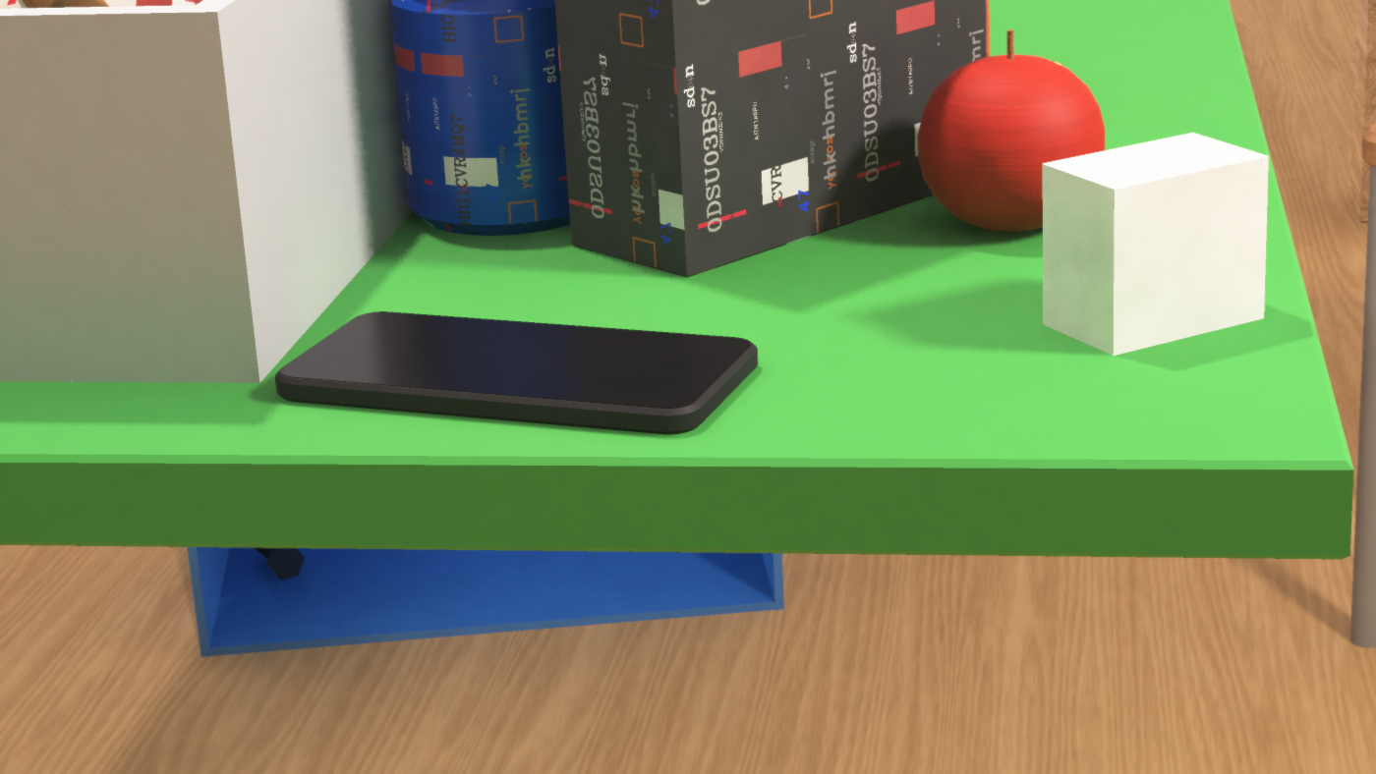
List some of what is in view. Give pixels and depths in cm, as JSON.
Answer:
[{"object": "phone", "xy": [521, 371], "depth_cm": 79.6}]

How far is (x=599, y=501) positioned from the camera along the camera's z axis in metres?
0.75

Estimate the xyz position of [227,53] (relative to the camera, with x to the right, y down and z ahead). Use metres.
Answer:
(-0.141, -0.102, 0.791)

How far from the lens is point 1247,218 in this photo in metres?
0.82

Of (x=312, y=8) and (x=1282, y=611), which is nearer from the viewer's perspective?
(x=312, y=8)

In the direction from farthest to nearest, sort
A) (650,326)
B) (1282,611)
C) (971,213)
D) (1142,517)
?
(1282,611) > (971,213) > (650,326) > (1142,517)

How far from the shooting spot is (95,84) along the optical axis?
0.80 metres

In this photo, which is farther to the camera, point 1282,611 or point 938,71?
point 1282,611

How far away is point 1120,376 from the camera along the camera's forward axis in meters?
0.79

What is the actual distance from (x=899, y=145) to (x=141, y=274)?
11.71 inches

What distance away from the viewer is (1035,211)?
2.992ft

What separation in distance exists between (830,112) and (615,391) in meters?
0.20

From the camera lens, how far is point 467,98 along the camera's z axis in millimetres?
941

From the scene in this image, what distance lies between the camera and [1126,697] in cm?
218.7

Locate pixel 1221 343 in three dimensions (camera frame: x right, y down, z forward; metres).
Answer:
(0.168, -0.014, 0.812)

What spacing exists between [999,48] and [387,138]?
36.2 centimetres

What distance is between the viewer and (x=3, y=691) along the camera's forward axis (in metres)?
2.31

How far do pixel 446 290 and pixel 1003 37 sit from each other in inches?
16.70
